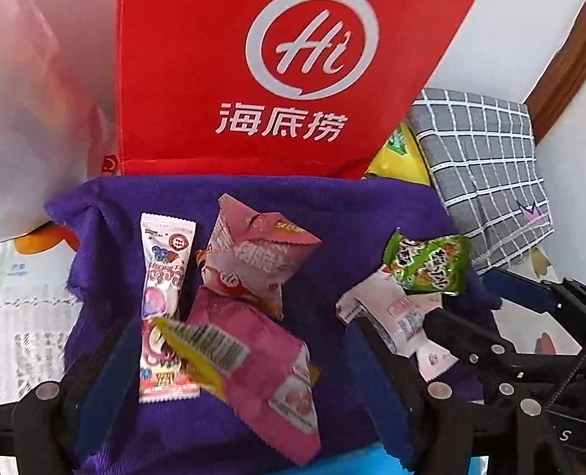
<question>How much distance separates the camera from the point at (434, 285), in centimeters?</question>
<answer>29 cm</answer>
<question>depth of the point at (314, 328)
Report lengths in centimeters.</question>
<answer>25 cm</answer>
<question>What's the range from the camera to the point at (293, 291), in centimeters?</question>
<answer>26 cm</answer>
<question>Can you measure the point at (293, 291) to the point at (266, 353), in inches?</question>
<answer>4 in</answer>
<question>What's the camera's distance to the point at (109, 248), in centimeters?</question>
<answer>21 cm</answer>
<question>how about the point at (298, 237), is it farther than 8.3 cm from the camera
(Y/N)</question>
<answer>Y</answer>
